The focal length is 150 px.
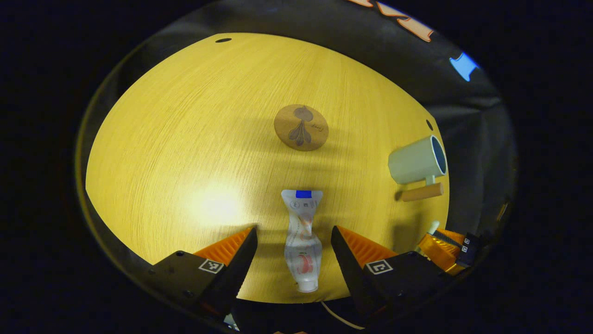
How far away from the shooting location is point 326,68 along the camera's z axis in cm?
25.7

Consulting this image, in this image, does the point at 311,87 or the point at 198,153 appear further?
the point at 311,87

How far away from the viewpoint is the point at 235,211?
0.16 metres

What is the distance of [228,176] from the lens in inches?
6.54

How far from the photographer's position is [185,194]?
0.465 feet

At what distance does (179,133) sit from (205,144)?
5.3 centimetres

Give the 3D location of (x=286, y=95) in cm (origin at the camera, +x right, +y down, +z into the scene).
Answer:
(-1.6, -13.3, 20.9)

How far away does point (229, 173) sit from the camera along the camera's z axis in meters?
0.17

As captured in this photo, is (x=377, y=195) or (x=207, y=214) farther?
(x=377, y=195)

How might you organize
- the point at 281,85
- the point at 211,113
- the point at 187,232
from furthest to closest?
the point at 281,85 > the point at 211,113 > the point at 187,232

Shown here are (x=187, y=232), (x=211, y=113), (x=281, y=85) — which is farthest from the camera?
(x=281, y=85)

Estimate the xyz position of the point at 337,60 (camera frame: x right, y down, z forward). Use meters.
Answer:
(0.111, -0.335, 0.287)

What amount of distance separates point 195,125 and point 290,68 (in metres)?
0.21

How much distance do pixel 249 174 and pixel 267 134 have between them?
0.210ft

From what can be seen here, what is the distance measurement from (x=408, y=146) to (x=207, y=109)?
0.33 metres

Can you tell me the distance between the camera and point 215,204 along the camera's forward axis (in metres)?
0.15

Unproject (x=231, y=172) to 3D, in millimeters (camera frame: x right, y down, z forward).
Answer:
(-79, 4, 168)

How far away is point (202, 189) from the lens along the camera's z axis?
15.1cm

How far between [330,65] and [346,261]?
413 millimetres

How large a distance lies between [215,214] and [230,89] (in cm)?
20.7

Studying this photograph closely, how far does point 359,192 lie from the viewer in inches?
8.07

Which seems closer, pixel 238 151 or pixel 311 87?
pixel 238 151

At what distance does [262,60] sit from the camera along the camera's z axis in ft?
0.71
